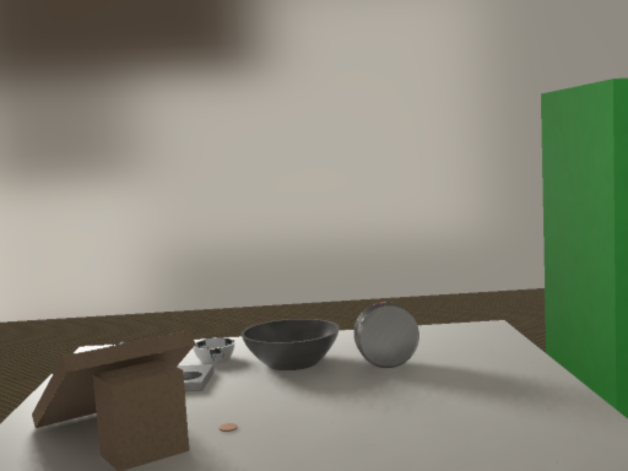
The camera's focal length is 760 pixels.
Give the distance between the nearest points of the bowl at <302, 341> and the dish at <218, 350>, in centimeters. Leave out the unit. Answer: 3
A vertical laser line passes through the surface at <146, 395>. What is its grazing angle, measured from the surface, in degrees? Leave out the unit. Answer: 0
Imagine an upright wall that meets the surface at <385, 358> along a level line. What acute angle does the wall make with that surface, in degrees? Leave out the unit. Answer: 1
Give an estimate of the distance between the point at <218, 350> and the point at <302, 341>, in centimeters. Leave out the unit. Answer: 14
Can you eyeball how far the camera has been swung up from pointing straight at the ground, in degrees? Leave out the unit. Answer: 83
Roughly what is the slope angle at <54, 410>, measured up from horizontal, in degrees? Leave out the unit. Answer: 33
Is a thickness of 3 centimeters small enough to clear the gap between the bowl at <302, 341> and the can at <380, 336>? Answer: No
